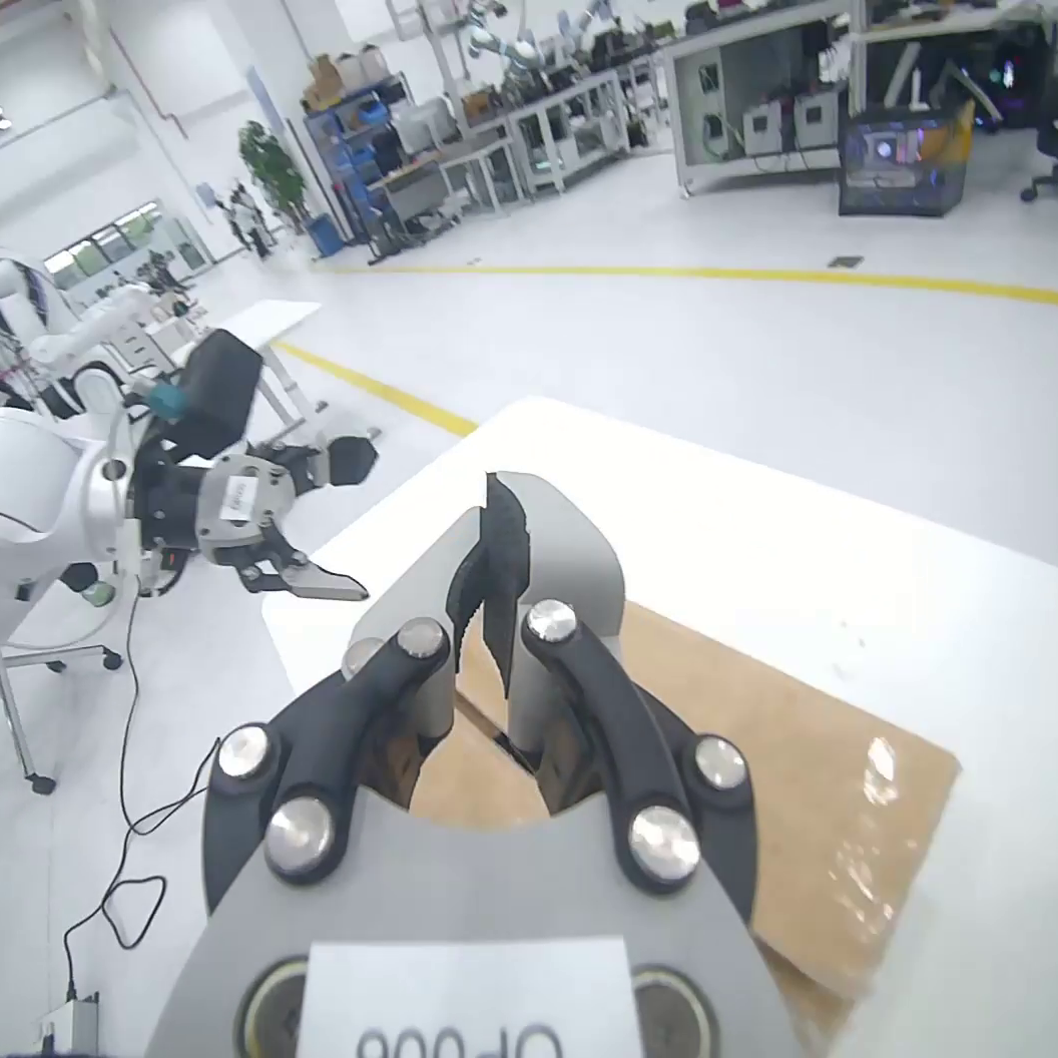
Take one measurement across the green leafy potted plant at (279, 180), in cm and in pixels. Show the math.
Real span ≈ 120.2 cm
Opposite edges: (242, 126), (306, 219)
Span in the image = √((306 − 242)² + (219 − 126)²) = 113 px
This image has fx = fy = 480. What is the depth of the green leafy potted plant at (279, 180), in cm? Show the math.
Distance = focal length × real span ÷ span in the image = 480 × 120.2 ÷ 113 = 510.6 cm
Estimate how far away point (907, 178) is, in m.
1.92
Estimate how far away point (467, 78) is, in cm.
470.0
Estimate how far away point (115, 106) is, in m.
5.09
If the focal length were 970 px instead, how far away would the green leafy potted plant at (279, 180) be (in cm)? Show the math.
Distance = focal length × real span ÷ span in the image = 970 × 120.2 ÷ 113 = 1031.8 cm
